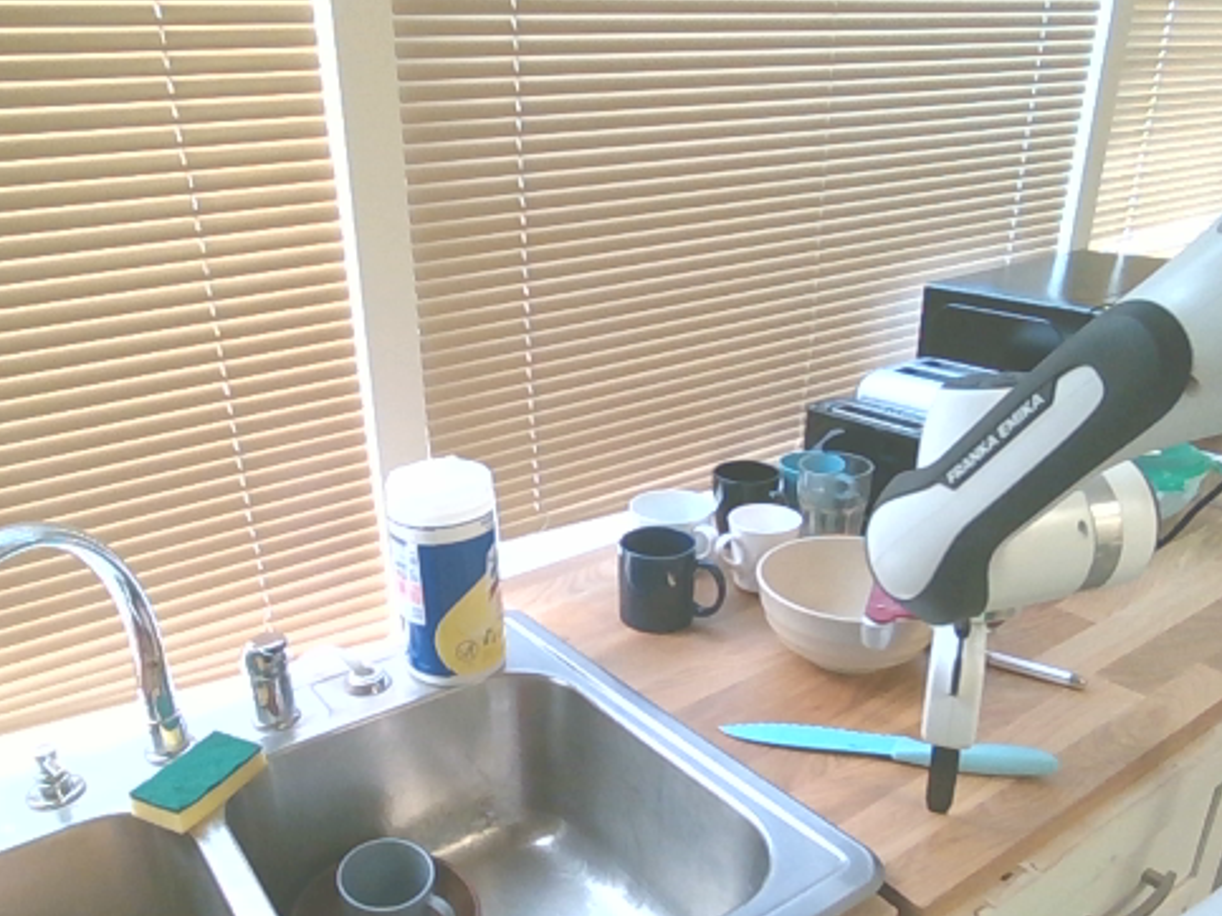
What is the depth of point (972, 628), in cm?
73.2
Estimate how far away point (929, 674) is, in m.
0.713
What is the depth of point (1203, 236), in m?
0.465
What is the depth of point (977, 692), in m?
0.701
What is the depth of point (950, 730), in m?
0.716
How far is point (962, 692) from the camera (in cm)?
70.4
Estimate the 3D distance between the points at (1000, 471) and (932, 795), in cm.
36.0
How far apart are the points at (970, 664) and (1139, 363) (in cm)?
29.3
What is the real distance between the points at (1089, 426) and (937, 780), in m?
0.392
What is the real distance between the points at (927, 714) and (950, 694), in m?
0.023
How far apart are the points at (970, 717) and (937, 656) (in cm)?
4.8
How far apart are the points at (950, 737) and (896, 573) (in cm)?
17.2
